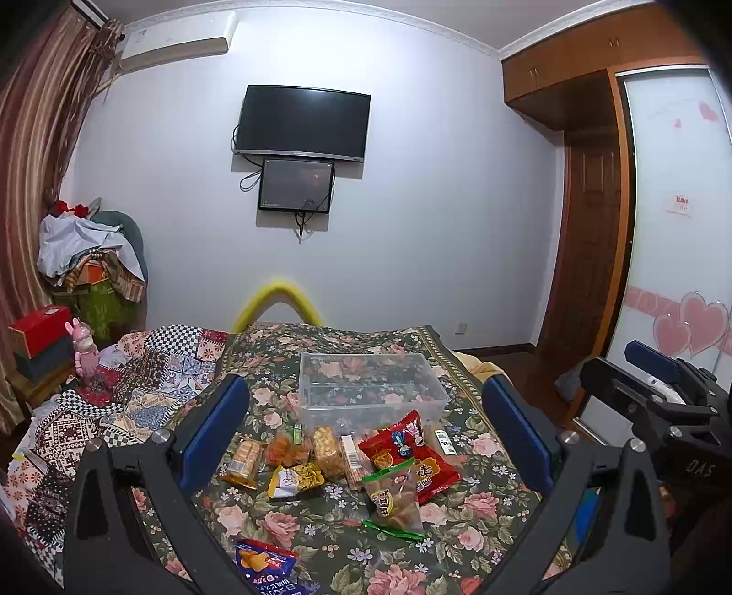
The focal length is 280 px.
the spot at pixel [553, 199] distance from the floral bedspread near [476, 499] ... 2.48m.
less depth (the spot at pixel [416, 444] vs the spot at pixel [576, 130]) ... The spot at pixel [416, 444].
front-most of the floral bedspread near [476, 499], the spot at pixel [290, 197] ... The floral bedspread near [476, 499].
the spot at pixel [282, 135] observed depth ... 1.30m.
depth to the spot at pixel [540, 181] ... 1.86m.
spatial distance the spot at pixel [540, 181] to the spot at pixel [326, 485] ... 2.46m.
